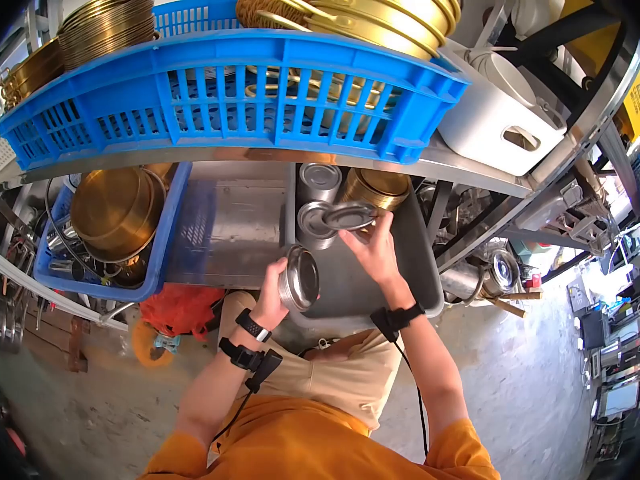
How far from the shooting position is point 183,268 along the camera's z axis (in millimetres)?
631

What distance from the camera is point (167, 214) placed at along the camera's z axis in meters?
0.463

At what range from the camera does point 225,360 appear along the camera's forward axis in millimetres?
359

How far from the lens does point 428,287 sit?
1.804 feet

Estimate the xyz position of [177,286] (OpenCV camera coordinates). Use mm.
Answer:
(-482, 159, 720)

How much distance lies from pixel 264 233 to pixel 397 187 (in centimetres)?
39.5

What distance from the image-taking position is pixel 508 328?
1.258 m

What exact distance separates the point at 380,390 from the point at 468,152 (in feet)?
1.879

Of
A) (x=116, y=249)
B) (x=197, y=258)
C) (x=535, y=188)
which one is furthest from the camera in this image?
(x=197, y=258)

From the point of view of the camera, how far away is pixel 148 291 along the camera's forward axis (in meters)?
0.386

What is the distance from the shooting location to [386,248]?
1.383 ft

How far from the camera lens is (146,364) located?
842 mm

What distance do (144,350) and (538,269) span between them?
7.386 ft

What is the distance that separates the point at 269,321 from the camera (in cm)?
37.5

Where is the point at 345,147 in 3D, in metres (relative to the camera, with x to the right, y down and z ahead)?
(0.023, -0.086, 0.216)

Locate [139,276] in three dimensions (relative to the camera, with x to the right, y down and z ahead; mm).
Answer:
(-429, 86, 462)

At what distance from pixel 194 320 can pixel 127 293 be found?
1.417 ft

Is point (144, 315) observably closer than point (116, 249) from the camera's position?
No

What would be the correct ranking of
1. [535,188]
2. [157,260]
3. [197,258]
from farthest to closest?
[197,258] → [157,260] → [535,188]

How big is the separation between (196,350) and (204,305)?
33.0cm

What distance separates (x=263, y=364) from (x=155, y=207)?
44.7cm

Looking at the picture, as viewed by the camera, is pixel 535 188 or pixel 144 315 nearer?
pixel 535 188
